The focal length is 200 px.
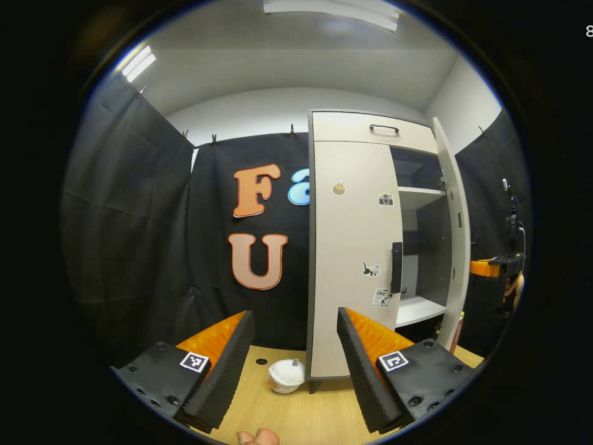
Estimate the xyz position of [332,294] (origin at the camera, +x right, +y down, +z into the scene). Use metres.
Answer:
(0.098, 0.224, 0.501)

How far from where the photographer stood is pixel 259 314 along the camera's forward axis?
1.050 metres

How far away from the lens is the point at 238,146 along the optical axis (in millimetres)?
1304

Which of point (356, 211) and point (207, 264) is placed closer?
point (356, 211)

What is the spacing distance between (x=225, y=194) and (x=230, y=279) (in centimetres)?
61.1

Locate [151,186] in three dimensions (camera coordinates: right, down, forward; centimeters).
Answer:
(-84.0, -23.8, 89.6)

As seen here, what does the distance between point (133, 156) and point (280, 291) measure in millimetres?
1173

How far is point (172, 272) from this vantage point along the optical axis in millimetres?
1021

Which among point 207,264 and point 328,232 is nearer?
point 328,232

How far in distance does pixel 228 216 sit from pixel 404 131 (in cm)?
107.6

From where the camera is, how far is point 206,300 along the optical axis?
1139mm

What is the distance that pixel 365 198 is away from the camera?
54.2 centimetres

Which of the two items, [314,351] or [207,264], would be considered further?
[207,264]

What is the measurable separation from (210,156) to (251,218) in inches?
26.80

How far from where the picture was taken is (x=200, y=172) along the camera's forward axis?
4.234 feet

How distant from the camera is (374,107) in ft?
6.078

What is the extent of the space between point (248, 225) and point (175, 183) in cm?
65.2

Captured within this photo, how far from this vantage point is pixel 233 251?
1133mm

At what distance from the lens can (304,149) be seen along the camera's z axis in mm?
1206

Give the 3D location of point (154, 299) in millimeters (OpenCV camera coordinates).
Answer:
(-791, 485, 803)

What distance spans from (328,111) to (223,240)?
3.265 feet
